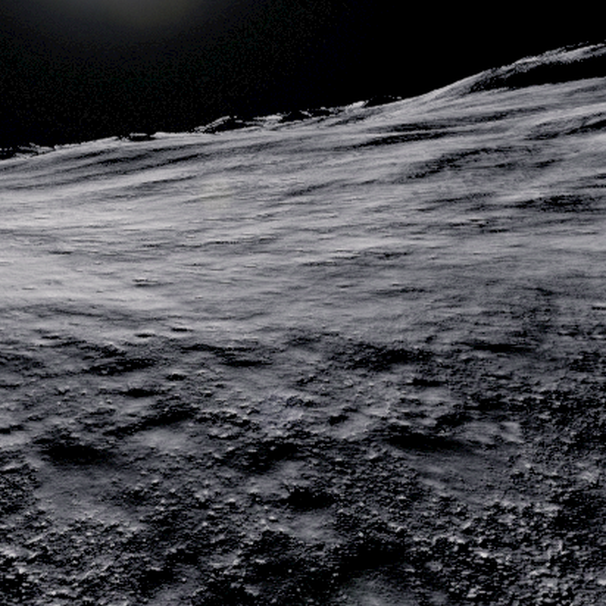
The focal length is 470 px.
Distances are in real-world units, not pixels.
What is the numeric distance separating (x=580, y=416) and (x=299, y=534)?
5733 mm

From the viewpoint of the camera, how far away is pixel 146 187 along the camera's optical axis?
47.3 metres

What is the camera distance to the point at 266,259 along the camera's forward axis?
1828 cm

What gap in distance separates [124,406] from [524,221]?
1905 cm

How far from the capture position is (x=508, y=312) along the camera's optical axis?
13.2 m

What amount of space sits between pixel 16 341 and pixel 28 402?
9.42 ft

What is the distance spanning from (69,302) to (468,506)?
11530 millimetres

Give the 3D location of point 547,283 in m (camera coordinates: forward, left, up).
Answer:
(15.01, -7.11, 0.63)

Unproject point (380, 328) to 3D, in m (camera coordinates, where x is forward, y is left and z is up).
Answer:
(12.42, -1.89, -0.63)

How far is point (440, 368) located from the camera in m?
10.7

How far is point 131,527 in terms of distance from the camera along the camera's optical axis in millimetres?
6393

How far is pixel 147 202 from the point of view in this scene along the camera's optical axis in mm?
36762

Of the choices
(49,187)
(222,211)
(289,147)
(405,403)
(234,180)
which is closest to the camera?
(405,403)

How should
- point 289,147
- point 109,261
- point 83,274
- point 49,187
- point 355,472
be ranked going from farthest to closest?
1. point 289,147
2. point 49,187
3. point 109,261
4. point 83,274
5. point 355,472

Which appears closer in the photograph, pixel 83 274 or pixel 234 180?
pixel 83 274

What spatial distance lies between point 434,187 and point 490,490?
84.9ft

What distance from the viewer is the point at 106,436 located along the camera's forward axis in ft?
26.1

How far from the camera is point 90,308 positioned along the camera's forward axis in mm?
13058

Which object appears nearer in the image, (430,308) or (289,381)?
(289,381)

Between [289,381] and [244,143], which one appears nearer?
[289,381]

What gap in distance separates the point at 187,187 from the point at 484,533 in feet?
137

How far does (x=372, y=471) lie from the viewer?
7.71 meters

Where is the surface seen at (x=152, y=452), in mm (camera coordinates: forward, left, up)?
(7686, 2549, -2488)
